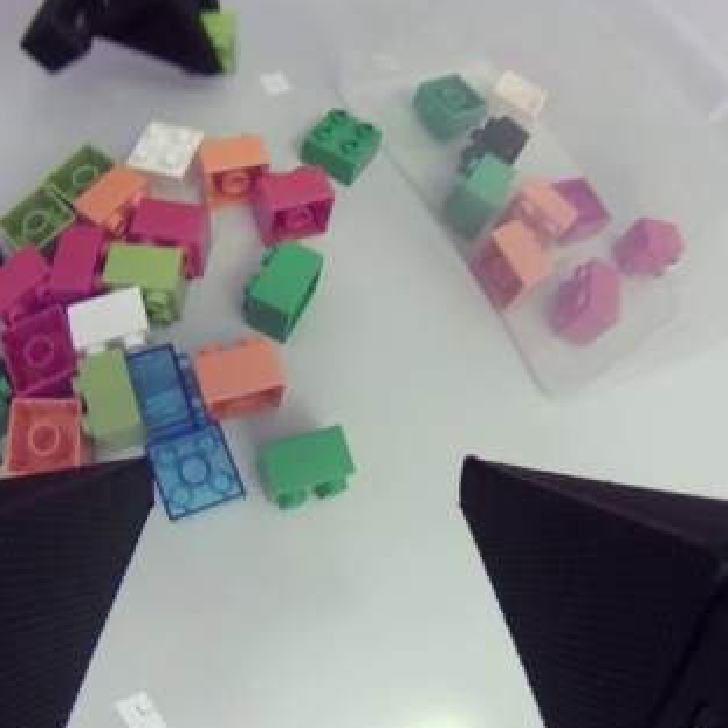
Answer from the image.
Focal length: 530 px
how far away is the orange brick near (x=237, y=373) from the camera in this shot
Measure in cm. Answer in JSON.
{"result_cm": 19.7}
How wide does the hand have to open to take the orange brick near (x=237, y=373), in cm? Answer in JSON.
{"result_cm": 3.1}
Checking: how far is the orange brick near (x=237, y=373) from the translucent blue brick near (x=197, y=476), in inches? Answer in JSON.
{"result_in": 1.7}
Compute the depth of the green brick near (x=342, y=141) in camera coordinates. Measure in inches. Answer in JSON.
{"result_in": 10.4}
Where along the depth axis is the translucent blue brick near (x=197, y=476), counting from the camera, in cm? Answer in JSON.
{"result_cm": 19.3}
